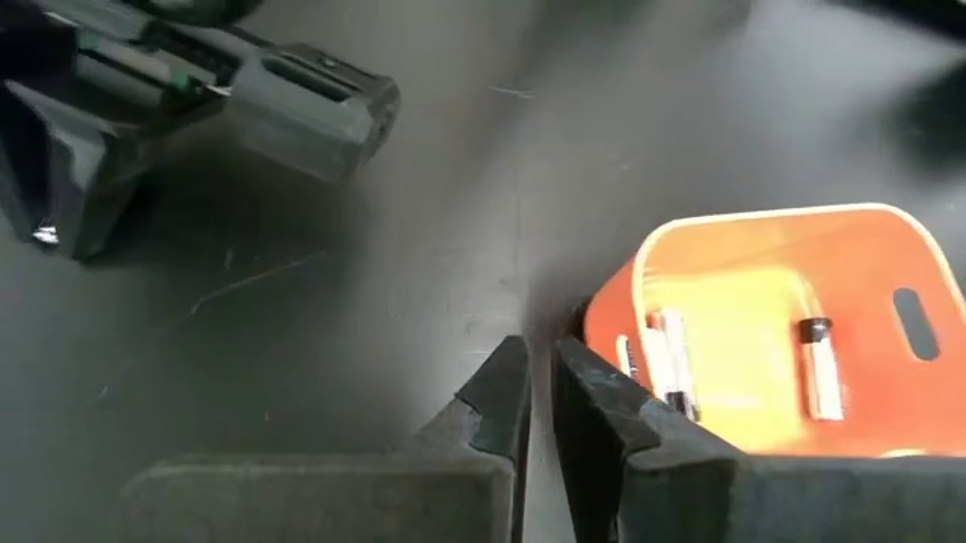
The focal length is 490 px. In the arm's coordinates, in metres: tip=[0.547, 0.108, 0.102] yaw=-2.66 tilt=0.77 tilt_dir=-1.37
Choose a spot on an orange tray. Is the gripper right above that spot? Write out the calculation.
Orange tray: at (710, 264)
Spot straight below the gripper: (450, 403)
Error right in the picture: about 0.117 m
Error up in the picture: about 0.065 m
Picture right, in the arm's axes = (cos(yaw), sin(yaw)) = (cos(-2.66), sin(-2.66)) = (-0.886, -0.463)
Picture up, in the arm's axes = (-sin(yaw), cos(yaw)) = (0.463, -0.886)
Move = error right * picture right + error up * picture up = 0.117 * (-0.886, -0.463) + 0.065 * (0.463, -0.886) = (-0.074, -0.112) m
Goal = tip + move = (0.547, 0.108) + (-0.074, -0.112) = (0.473, -0.004) m
Distance to move = sqrt((-0.074)^2 + (-0.112)^2) = 0.134 m
Lined up (within 0.02 m)? 0.134 >= 0.02, so no
